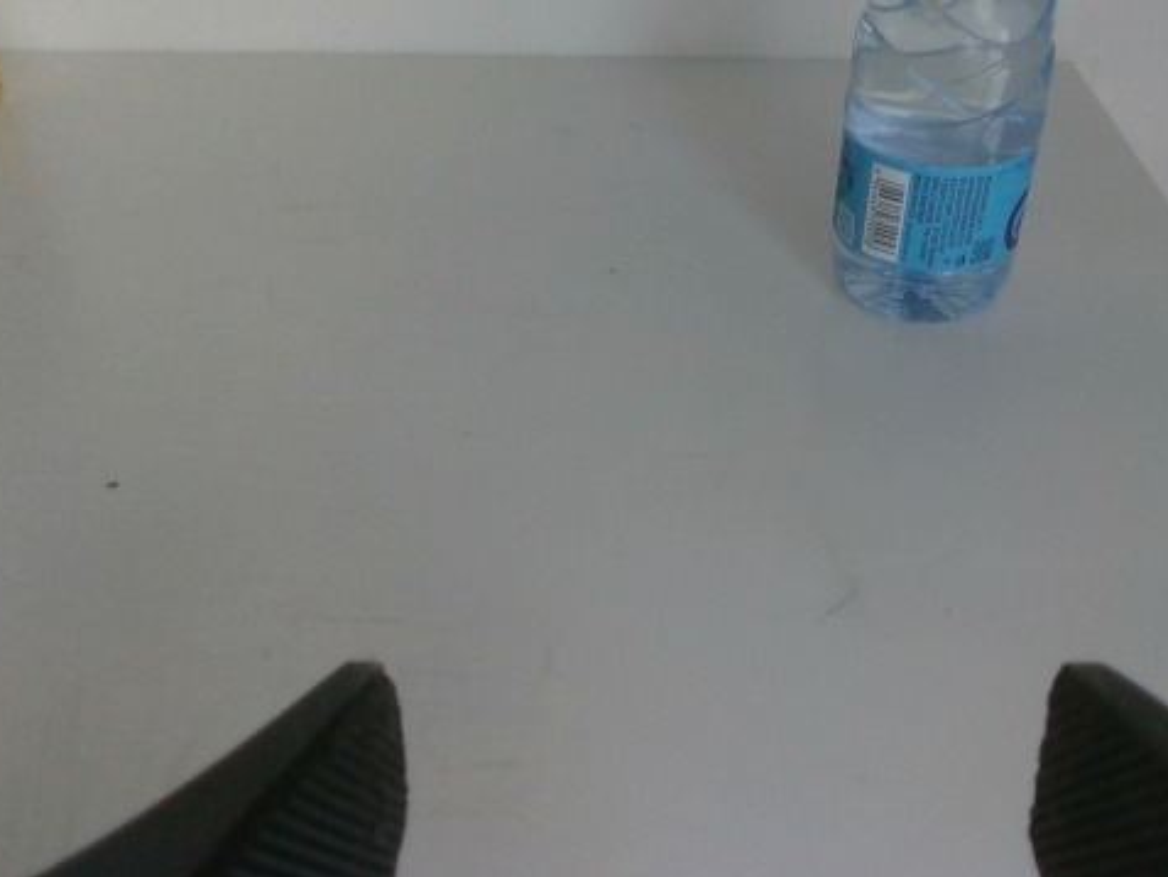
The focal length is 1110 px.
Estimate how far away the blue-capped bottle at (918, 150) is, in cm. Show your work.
Real span ≈ 6.2 cm
Opposite edges: (842, 139), (1031, 167)
Apparent span = √((1031 − 842)² + (167 − 139)²) = 191 px
Distance from the camera = focal length × real span ÷ apparent span = 1110 × 6.2 ÷ 191 = 36.0 cm
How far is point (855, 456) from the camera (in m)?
0.341
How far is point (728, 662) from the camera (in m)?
0.279
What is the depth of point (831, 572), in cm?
30.3
